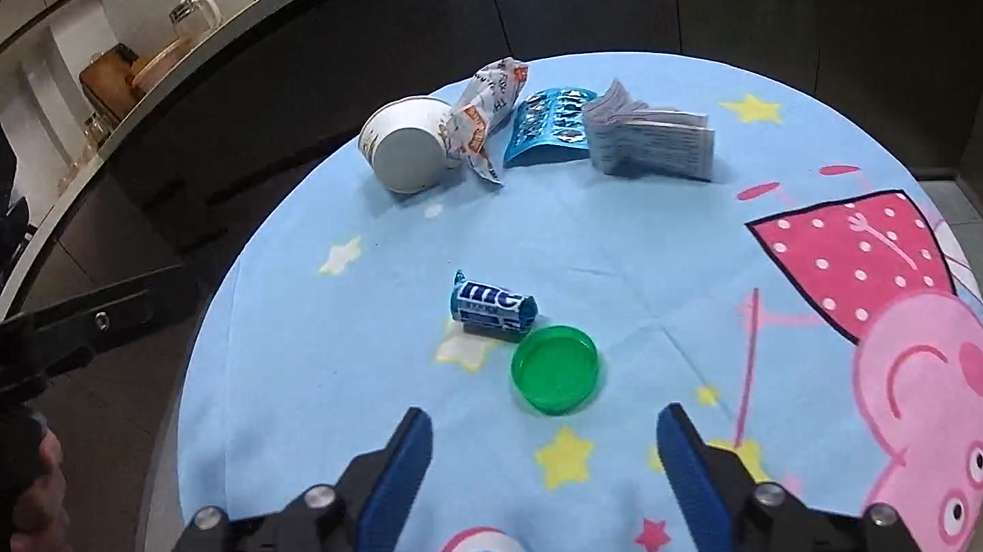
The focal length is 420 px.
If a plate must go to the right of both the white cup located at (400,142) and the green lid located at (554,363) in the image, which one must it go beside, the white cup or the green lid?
the green lid
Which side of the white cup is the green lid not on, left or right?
left
